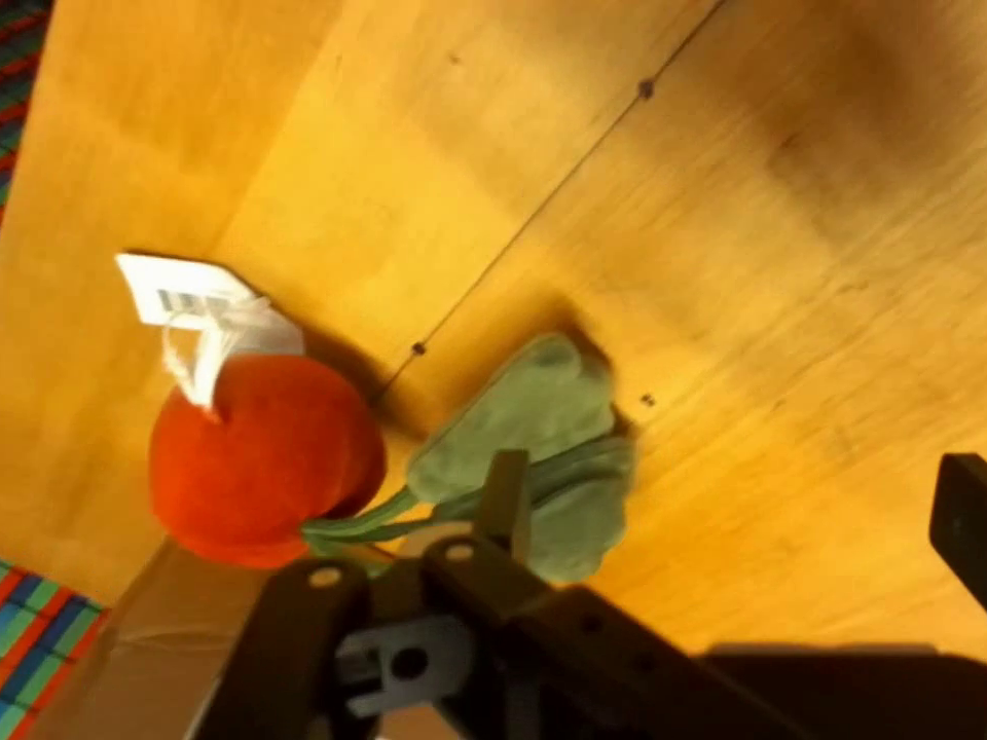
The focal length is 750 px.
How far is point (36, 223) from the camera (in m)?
0.273
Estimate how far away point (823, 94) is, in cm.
20.0
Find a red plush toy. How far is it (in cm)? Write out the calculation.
Location: (266, 460)
Endpoints: (217, 381), (299, 530)
Size in pixels = sqrt((299 - 217)**2 + (530 - 381)**2) = 170 px
True size ~ 5.7 cm
Distance = focal length * true size / size in pixels = 750 * 5.7 / 170 = 25.1 cm
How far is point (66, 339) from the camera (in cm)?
31.3
